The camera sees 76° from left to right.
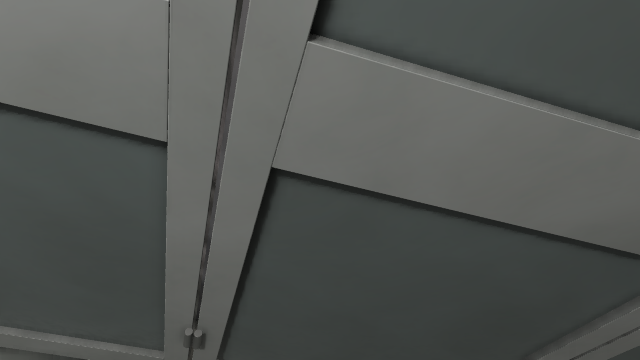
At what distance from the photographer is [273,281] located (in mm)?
889

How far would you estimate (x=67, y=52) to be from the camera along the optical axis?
0.48m

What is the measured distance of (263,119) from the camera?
538 millimetres

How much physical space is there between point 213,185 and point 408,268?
0.42 meters

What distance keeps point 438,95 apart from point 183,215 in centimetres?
45.7

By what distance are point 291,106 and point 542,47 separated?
0.30 m

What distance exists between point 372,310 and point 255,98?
639mm

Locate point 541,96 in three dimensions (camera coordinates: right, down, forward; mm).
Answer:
(277, -105, 514)

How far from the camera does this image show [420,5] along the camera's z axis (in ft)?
1.44

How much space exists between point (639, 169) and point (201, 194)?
2.094ft

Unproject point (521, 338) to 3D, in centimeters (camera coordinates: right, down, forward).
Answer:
(50.5, 39.7, 102.8)

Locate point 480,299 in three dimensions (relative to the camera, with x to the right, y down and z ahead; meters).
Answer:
(0.350, 0.261, 0.896)

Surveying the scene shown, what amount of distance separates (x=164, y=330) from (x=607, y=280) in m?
1.06

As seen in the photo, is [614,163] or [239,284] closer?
[614,163]

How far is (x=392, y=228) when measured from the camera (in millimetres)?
728

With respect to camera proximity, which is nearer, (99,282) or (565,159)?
(565,159)

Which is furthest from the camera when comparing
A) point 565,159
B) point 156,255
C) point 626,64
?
point 156,255

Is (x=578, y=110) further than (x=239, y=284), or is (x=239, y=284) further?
(x=239, y=284)

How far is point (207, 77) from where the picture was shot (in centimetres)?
49.6

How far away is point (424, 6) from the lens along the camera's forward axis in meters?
0.44

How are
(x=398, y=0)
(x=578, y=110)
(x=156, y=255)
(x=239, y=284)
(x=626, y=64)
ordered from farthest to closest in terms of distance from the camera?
(x=239, y=284) > (x=156, y=255) > (x=578, y=110) > (x=626, y=64) > (x=398, y=0)

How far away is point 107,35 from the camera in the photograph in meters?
0.46

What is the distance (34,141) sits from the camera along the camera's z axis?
62.0 centimetres
